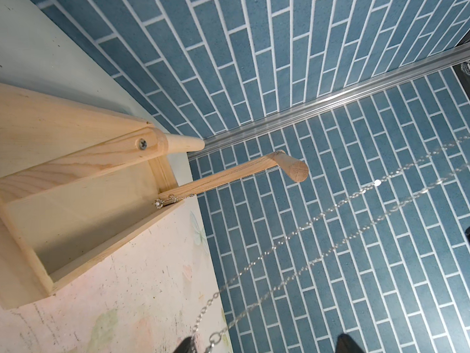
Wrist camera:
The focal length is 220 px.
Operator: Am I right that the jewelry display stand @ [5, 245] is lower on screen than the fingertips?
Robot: No
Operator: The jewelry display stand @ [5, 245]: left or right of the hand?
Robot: Left
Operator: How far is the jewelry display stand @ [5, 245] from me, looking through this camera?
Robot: 0.152 meters
